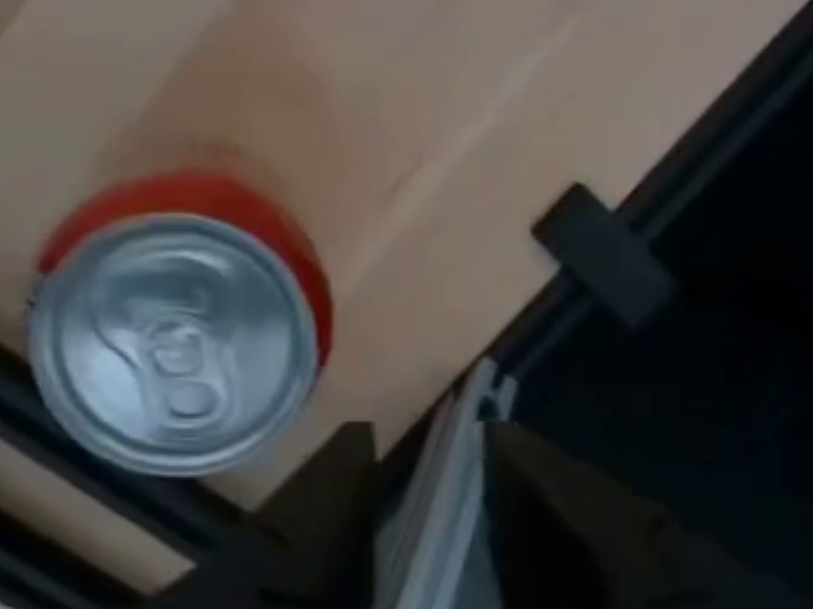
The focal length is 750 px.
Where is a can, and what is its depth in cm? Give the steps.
Pixel: (177, 327)
Edge pixels: (179, 172), (179, 475)
Span in the image = 475 - 172 = 303 px
Actual span ≈ 6.3 cm
Distance from the camera = focal length · actual span / span in the image = 750 · 6.3 / 303 = 15.6 cm
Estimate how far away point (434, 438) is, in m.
0.28
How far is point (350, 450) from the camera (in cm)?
9.3
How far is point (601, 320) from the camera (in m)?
0.29
